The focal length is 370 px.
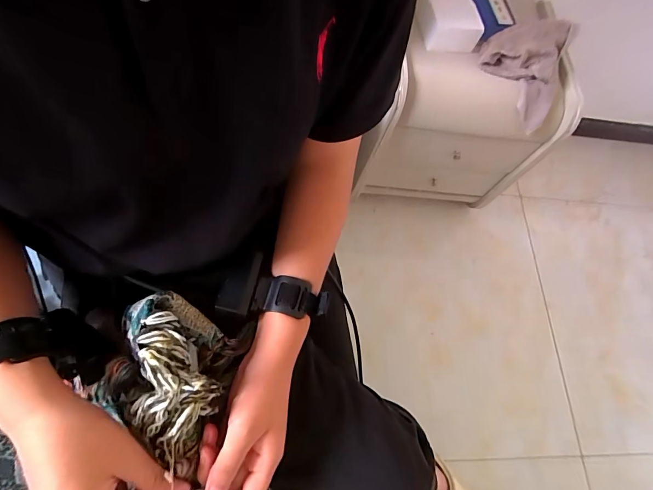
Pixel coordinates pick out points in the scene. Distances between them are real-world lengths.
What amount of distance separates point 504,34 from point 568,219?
0.78 meters

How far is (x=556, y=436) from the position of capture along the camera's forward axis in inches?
40.11

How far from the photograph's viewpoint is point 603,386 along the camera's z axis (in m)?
1.06

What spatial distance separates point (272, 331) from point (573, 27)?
35.86 inches

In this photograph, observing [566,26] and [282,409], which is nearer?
[282,409]

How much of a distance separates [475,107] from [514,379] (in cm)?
75.7

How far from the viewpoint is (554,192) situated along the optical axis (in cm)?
126.4

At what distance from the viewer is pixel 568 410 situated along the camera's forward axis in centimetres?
103.9

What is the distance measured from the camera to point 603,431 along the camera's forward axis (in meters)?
1.01

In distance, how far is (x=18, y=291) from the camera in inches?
12.09

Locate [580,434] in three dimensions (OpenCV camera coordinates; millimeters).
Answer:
(694, 517, 1019)

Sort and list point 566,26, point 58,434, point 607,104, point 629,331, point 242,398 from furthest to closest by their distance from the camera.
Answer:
point 629,331, point 607,104, point 566,26, point 242,398, point 58,434

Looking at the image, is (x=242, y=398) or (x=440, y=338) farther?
(x=440, y=338)

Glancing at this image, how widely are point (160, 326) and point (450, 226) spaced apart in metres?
1.07

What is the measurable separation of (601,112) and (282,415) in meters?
1.18

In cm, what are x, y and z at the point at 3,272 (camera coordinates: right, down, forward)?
(-26.4, 2.3, 30.5)

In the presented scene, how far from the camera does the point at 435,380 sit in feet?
3.41

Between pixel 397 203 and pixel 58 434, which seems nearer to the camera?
pixel 58 434

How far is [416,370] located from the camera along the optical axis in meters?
1.05

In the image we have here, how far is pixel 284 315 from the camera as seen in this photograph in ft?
1.11

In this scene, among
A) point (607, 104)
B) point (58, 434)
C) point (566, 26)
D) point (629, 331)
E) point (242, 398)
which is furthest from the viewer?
point (629, 331)

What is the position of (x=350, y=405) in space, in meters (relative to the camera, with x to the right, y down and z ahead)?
(0.024, 0.156, 0.362)

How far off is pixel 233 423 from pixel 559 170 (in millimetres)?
1341
